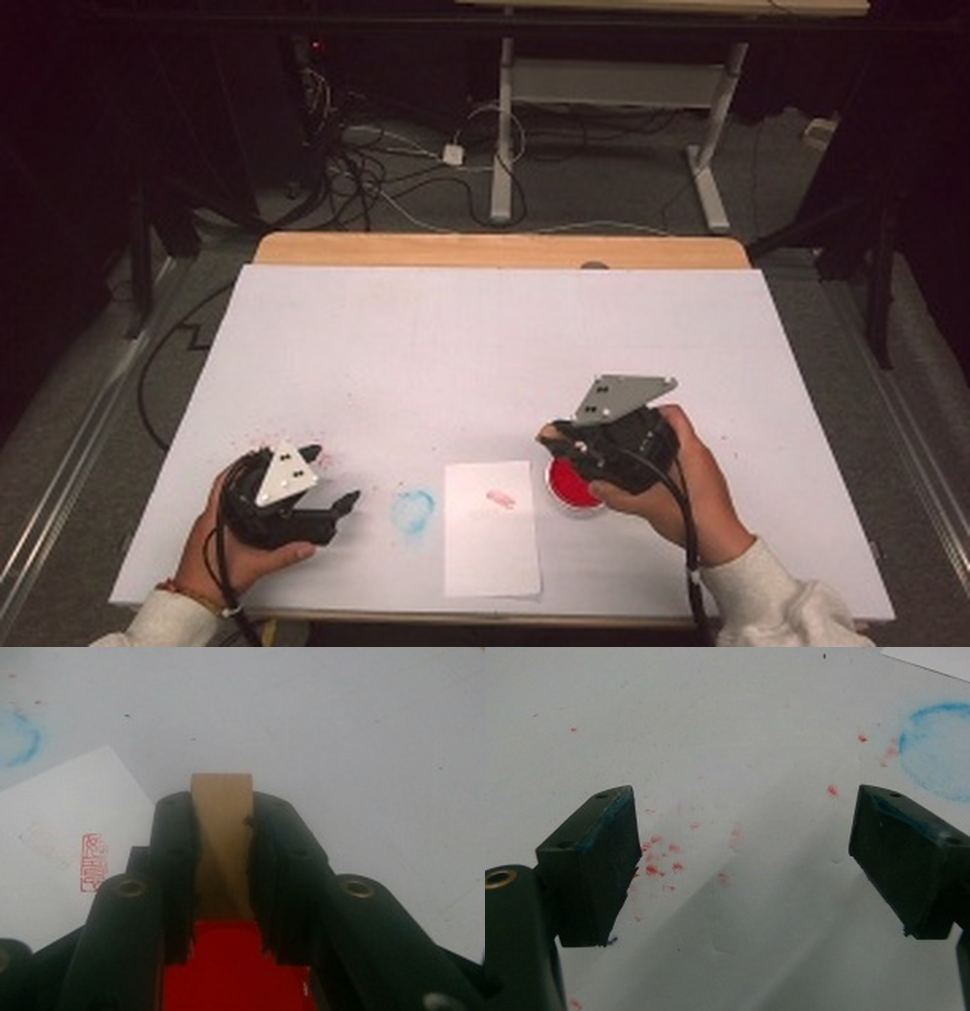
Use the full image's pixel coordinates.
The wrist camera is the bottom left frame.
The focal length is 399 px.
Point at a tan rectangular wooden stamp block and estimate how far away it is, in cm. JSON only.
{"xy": [222, 823], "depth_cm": 9.6}
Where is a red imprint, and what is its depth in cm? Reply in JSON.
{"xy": [94, 863], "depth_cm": 20.6}
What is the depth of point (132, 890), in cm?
7.3
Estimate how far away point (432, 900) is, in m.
0.222
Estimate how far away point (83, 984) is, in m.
0.052
